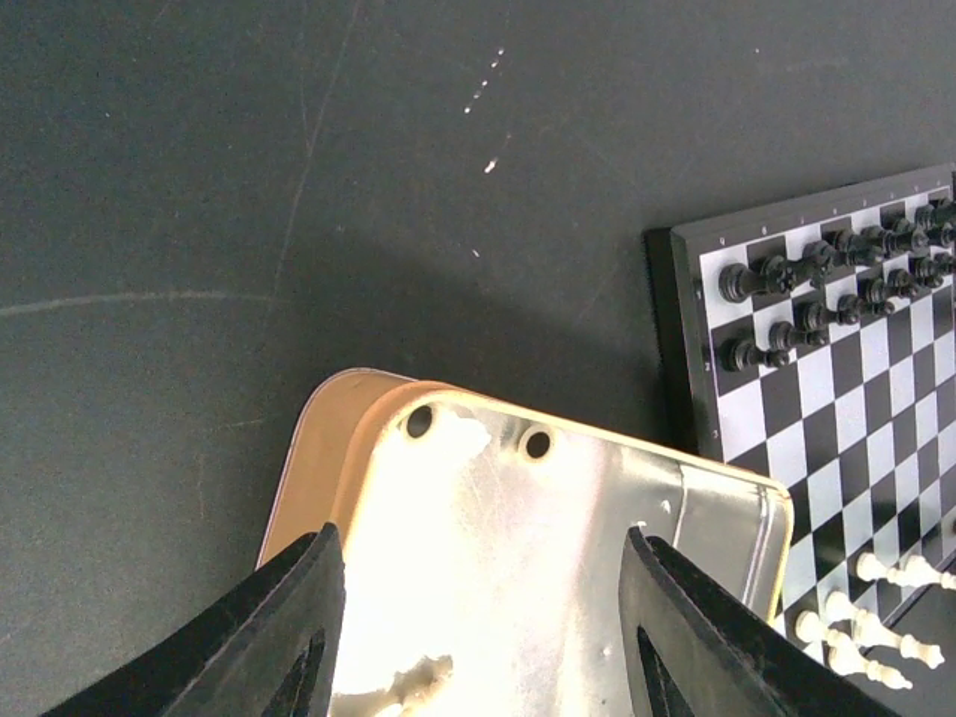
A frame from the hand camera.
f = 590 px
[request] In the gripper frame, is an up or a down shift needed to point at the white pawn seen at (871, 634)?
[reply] Down.
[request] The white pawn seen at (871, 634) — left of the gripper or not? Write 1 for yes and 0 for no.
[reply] 0
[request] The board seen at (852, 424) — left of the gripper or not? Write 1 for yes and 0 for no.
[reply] 0
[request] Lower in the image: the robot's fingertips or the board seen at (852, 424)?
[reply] The robot's fingertips.
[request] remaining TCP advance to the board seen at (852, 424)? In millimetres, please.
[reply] 210 millimetres.
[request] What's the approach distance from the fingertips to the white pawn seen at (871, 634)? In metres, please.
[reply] 0.168 metres.
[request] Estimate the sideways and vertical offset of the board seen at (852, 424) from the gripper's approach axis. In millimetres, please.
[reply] Right by 205 millimetres / down by 101 millimetres.
